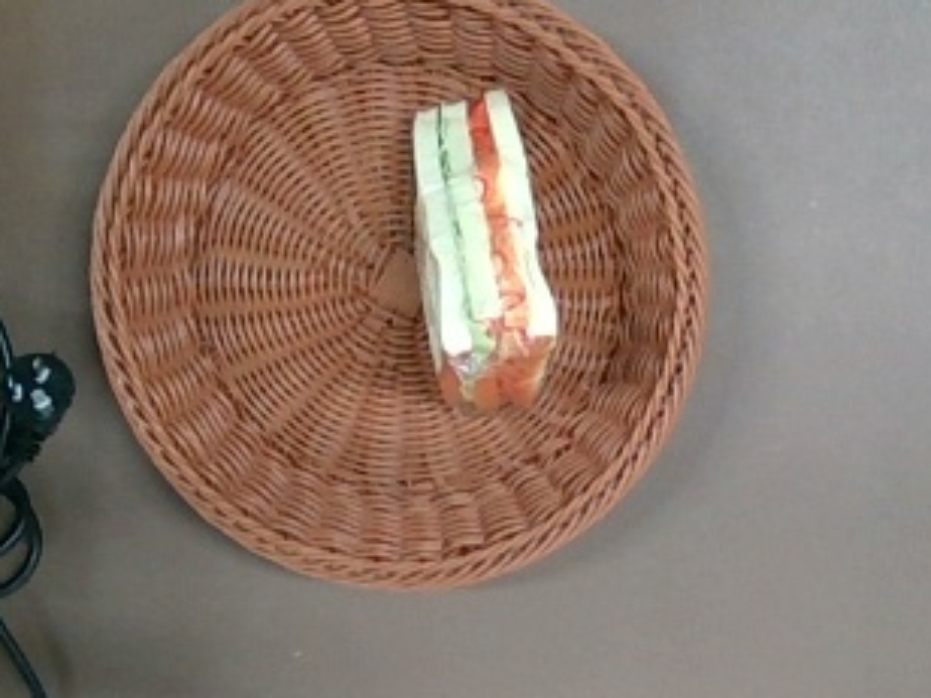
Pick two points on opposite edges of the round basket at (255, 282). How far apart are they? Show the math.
Actual span ≈ 29.0 cm
Opposite edges: (92, 277), (705, 277)
Span in the image = 705 − 92 = 613 px
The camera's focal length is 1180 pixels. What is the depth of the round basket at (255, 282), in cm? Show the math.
Distance from the camera = focal length × actual span / span in the image = 1180 × 29.0 / 613 = 55.8 cm
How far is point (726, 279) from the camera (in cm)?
60.6
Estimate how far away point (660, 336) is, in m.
0.568
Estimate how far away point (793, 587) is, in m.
0.639
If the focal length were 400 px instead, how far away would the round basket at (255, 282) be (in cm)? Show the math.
Distance from the camera = focal length × actual span / span in the image = 400 × 29.0 / 613 = 18.9 cm
